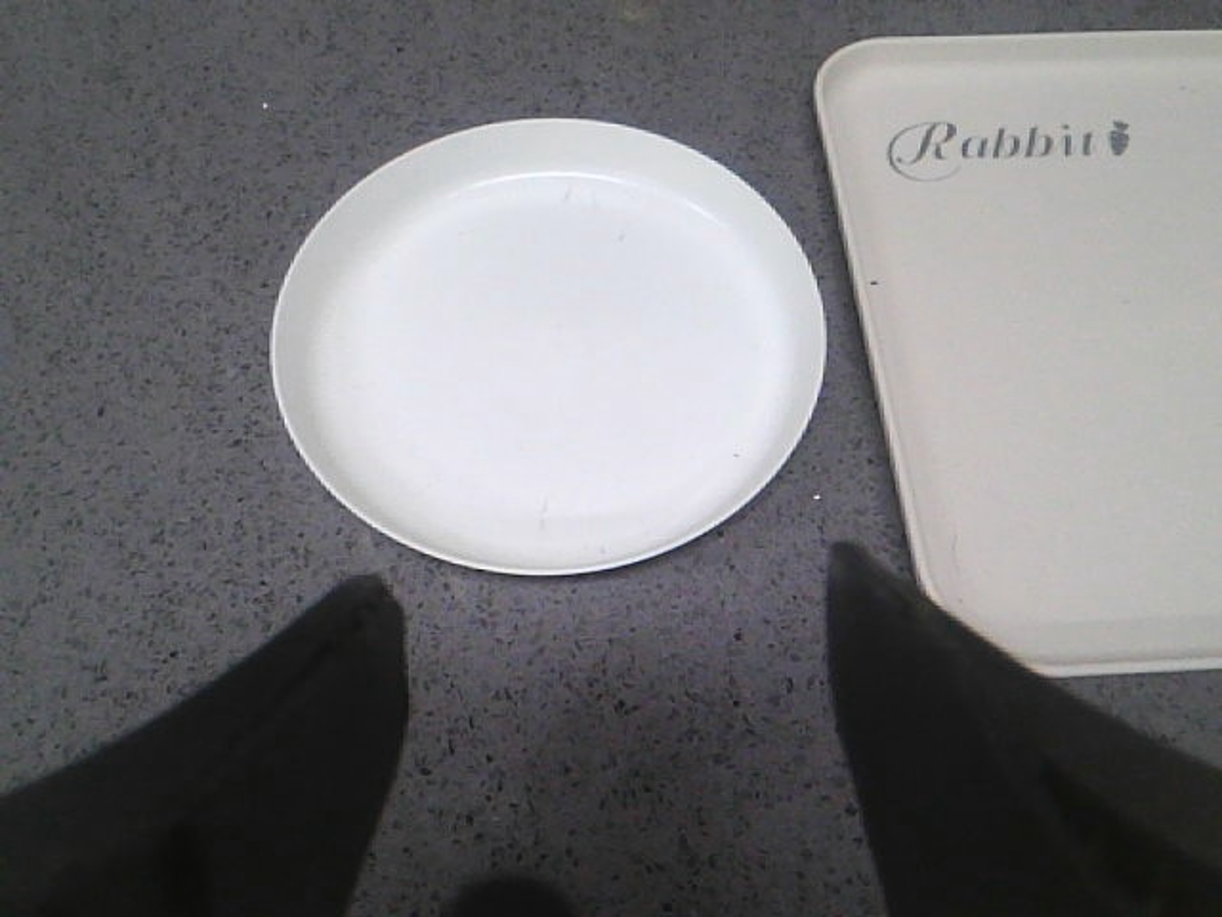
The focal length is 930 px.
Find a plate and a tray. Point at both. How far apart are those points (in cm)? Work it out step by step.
Plate: at (548, 344), depth ≈ 33.4 cm
Tray: at (1028, 180), depth ≈ 36.8 cm
Offset across the image ≈ 19.7 cm
Depth offset = 36.8 − 33.4 = 3.4 cm
Straight-line distance = √(offset across the image² + depth offset²) = √(19.7² + 3.4²) = 20.0 cm
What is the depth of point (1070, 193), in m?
0.365
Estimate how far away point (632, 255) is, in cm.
35.4
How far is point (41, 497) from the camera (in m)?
0.303
